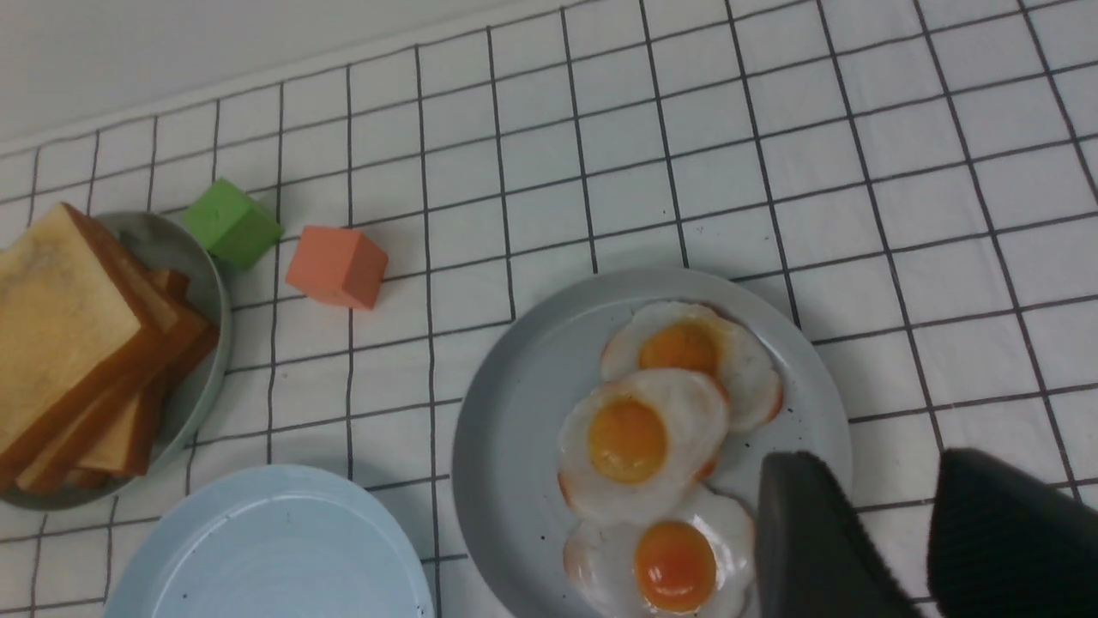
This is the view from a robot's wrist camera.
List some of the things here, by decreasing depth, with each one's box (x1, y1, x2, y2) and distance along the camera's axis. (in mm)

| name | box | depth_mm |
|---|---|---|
| gray plate | [0, 213, 232, 511] | 485 |
| green block | [183, 179, 283, 270] | 447 |
| orange block | [286, 226, 389, 310] | 418 |
| toast slice | [16, 215, 203, 494] | 414 |
| light blue plate | [104, 465, 434, 618] | 410 |
| toast slice | [76, 272, 218, 476] | 409 |
| toast slice | [0, 203, 162, 487] | 409 |
| fried egg | [600, 301, 783, 433] | 384 |
| gray plate | [452, 270, 852, 618] | 382 |
| fried egg | [558, 368, 728, 524] | 361 |
| fried egg | [564, 487, 755, 618] | 347 |

